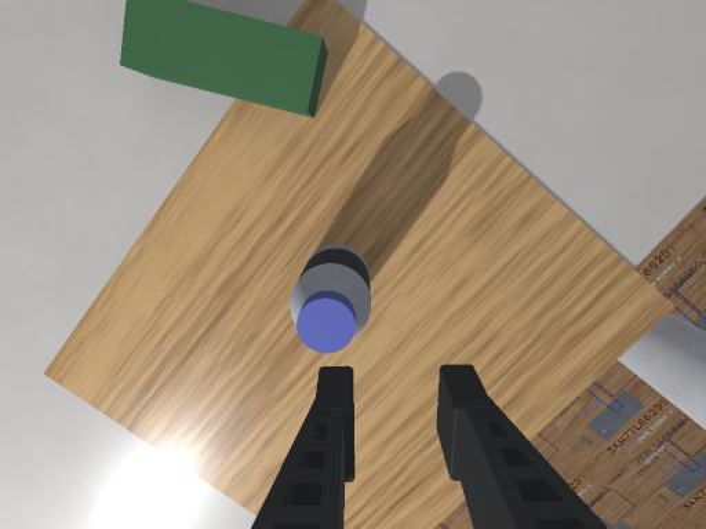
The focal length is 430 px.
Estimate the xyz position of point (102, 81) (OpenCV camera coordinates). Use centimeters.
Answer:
(-16.5, -12.1, 28.3)

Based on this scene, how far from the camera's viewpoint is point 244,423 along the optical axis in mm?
342

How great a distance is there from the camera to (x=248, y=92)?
24.4 cm

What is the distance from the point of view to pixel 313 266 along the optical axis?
251 millimetres

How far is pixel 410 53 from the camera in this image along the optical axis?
0.901 ft

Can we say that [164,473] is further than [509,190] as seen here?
Yes

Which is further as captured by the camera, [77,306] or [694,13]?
[77,306]

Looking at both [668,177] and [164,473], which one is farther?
[164,473]

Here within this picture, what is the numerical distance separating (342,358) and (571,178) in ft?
0.678

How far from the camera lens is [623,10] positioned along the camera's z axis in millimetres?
266

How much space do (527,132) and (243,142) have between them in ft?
0.623

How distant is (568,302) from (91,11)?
376 millimetres

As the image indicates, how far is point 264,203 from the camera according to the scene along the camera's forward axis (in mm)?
298

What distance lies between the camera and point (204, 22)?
236 millimetres

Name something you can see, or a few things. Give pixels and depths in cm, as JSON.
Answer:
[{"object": "bottle", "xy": [331, 298], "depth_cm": 21.5}, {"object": "block", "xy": [225, 54], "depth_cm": 24.0}]

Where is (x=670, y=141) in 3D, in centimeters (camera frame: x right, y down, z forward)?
(21.1, -8.2, 28.4)

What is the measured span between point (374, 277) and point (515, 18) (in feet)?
0.622

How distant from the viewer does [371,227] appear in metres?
0.301
